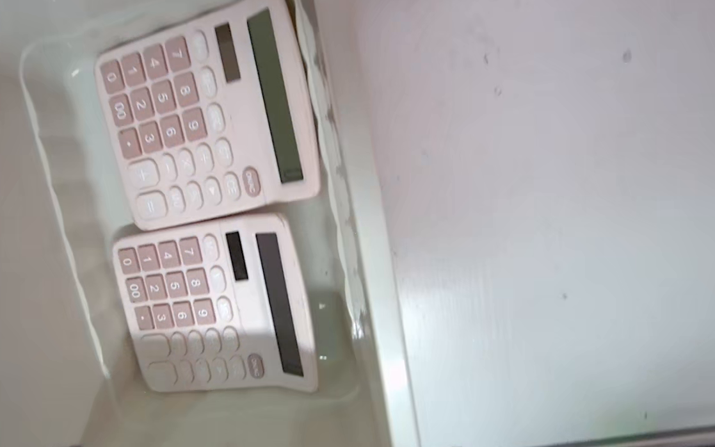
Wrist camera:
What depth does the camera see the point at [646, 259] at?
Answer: 14 inches.
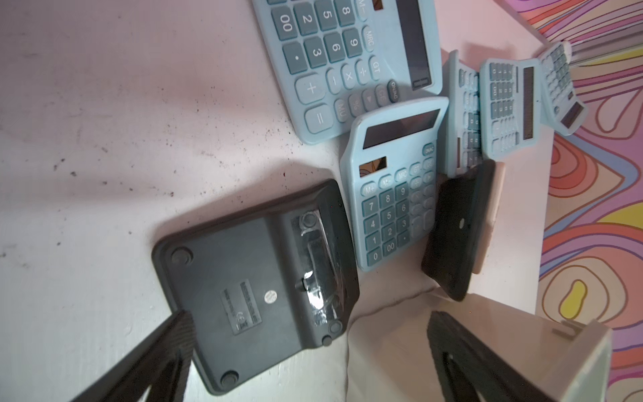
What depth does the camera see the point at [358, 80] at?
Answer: 7 inches.
